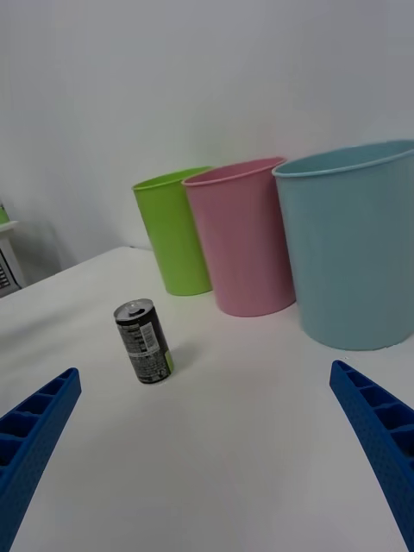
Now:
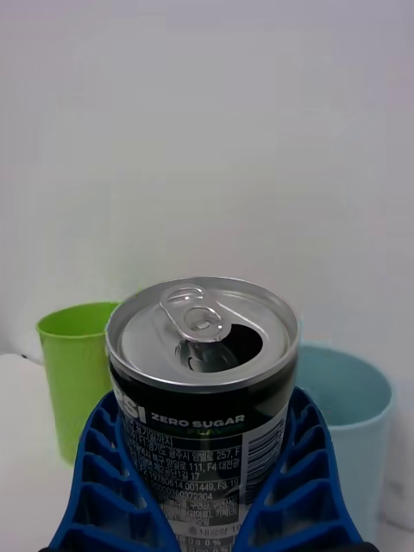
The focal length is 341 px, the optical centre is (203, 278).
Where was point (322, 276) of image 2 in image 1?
[366, 71]
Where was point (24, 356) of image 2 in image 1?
[132, 247]
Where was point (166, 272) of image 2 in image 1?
[229, 124]
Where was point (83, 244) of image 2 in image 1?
[158, 124]
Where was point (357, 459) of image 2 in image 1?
[384, 193]
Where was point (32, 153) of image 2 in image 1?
[104, 53]
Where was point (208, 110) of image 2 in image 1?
out of view
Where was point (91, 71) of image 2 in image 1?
out of view
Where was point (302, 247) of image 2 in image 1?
[344, 48]
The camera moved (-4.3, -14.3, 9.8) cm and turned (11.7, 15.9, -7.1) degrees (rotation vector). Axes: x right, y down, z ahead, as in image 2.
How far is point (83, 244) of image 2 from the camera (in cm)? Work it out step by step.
Match in image 1: (158, 124)
Lens distortion: small
With the camera's turn undone = (158, 124) rotated by (-11.7, -15.9, 7.1) degrees = (78, 184)
Parallax in y = 184 - 244 = -60 px
Pixels from centre = 184 - 278 = -94 px
Depth = (focal length · move down - pixels from centre · move ahead) / parallax = (341 · (-14.3) - (-94) · 9.8) / (-60) = (-4876.3 - (-921.2)) / (-60) = -3955.1 / (-60) = 65.9 cm
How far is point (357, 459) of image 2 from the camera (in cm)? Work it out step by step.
Match in image 1: (384, 193)
Lens distortion: small
With the camera's turn undone = (384, 193) rotated by (-11.7, -15.9, 7.1) degrees = (277, 284)
Parallax in y = 284 - 459 = -175 px
Pixels from centre = 284 - 278 = 6 px
Depth = (focal length · move down - pixels from centre · move ahead) / parallax = (341 · (-14.3) - 6 · 9.8) / (-175) = (-4876.3 - 58.8) / (-175) = -4935.1 / (-175) = 28.2 cm
